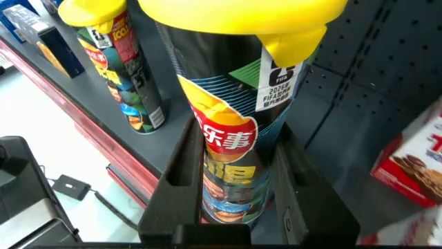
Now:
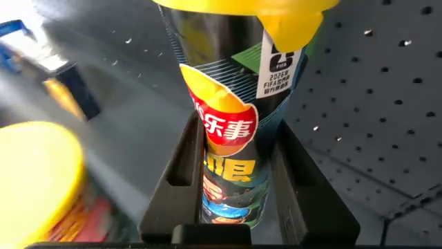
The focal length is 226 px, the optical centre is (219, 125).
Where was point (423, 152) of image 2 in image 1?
[348, 38]
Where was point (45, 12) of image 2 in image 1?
out of view
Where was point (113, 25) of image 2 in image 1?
out of view
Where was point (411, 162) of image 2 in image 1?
[343, 49]
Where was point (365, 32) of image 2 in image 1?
out of view
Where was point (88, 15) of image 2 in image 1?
out of view
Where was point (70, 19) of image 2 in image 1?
out of view
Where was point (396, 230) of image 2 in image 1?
[342, 113]
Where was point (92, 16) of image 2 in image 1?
out of view
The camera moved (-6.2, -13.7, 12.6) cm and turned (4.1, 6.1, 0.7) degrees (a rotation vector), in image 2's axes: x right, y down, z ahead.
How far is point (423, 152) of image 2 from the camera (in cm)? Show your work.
Same point in image 1: (348, 38)
Lens distortion: small
Corrected for the turn = (348, 38) rotated by (-4.1, -6.1, -0.7) degrees = (314, 59)
Shift in x = 314 - 423 = -109 px
Pixels from centre = 314 - 219 = 95 px
Depth = (focal length × move right - pixels from centre × move ahead) / shift = (226 × (-6.2) - 95 × 12.6) / (-109) = (-1401.2 - 1197) / (-109) = -2598.2 / (-109) = 23.8 cm
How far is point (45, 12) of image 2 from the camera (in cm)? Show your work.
Same point in image 1: out of view, so can't triangulate
Depth by eye ≈ 51.6 cm
